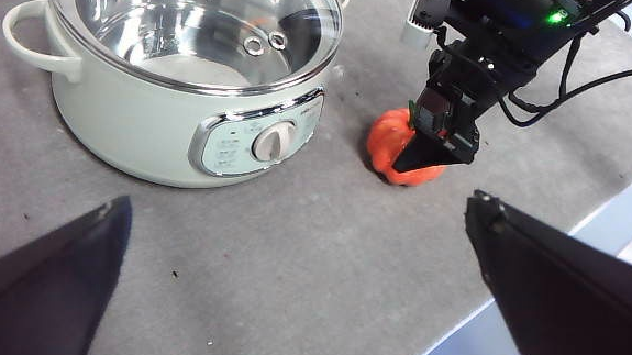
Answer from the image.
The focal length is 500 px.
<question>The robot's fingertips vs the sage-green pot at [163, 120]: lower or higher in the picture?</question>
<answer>In the picture, the robot's fingertips appear lower than the sage-green pot at [163, 120].</answer>
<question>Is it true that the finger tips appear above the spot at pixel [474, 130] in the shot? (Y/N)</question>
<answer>N.</answer>
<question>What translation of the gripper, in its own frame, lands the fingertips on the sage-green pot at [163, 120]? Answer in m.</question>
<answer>Move the gripper 0.100 m to the left, 0.063 m down and 0.220 m forward.</answer>
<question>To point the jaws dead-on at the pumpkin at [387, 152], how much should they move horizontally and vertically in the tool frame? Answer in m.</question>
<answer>The in-plane displacement from the gripper axis to the pumpkin at [387, 152] amounts to 0.084 m to the right and 0.139 m down.</answer>
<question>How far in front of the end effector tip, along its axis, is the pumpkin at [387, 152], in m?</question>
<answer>0.326 m more.</answer>
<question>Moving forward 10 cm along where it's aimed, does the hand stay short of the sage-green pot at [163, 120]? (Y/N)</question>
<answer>Y</answer>
